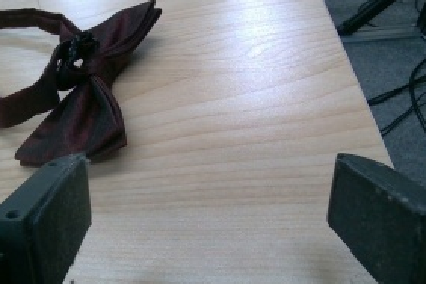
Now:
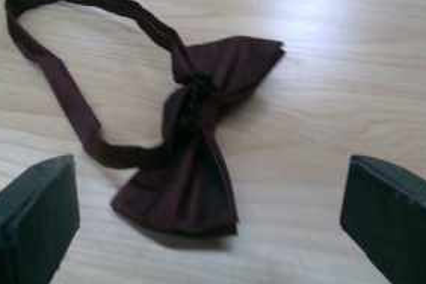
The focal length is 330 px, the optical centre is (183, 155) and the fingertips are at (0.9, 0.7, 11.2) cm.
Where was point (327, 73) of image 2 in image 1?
[209, 23]
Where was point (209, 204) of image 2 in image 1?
[99, 125]
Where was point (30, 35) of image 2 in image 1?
out of view
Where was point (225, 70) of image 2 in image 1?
[111, 33]
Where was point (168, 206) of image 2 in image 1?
[62, 138]
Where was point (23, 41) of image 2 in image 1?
out of view
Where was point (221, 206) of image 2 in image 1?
[108, 122]
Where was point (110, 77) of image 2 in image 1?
[20, 73]
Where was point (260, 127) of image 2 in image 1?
[153, 74]
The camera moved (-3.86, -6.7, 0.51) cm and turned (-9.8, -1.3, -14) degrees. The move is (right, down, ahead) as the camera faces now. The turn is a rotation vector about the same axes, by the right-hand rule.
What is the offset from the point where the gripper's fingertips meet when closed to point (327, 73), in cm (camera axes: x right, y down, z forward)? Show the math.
Same point in image 1: (209, 23)
Lens distortion: small
Without the rotation = (209, 23) rotated by (9.8, 1.3, 14) degrees = (260, -35)
Shift in y = -35 - 73 = -108 px
Pixels from centre = -35 - 155 = -190 px
Depth = (focal length × move down - pixels from centre × move ahead) / shift = (330 × (-6.7) - (-190) × 0.51) / (-108) = (-2211 - (-96.9)) / (-108) = -2114.1 / (-108) = 19.6 cm
Right of the camera = (x - centre x) × depth / focal length = (327 - 183) × 19.6 / 330 = 8.6 cm
Down from the camera = (y - centre y) × depth / focal length = (73 - 155) × 19.6 / 330 = -4.9 cm
From the fingertips = (right, down, depth) - fingertips = (8.6, -4.9, 19.6) - (0.9, 0.7, 11.2) = (7.7, -5.6, 8.4) cm
Between the fingers? no
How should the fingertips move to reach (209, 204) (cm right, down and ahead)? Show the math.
Same point in image 1: (99, 125)
Lens distortion: small
Without the rotation = (99, 125) rotated by (9.8, 1.3, 14) degrees = (121, 48)
Shift in y = 48 - 204 = -156 px
Pixels from centre = 48 - 155 = -107 px
Depth = (focal length × move down - pixels from centre × move ahead) / shift = (330 × (-6.7) - (-107) × 0.51) / (-156) = (-2211 - (-54.57)) / (-156) = -2156.43 / (-156) = 13.8 cm
Right of the camera = (x - centre x) × depth / focal length = (209 - 183) × 13.8 / 330 = 1.1 cm
Down from the camera = (y - centre y) × depth / focal length = (204 - 155) × 13.8 / 330 = 2.0 cm
From the fingertips = (right, down, depth) - fingertips = (1.1, 2.0, 13.8) - (0.9, 0.7, 11.2) = (0.2, 1.3, 2.6) cm
Between the fingers? no
